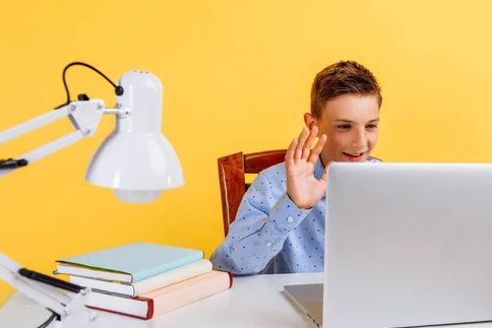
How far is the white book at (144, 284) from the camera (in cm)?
100.9
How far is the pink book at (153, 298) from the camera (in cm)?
98.2
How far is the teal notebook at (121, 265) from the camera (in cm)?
103.6
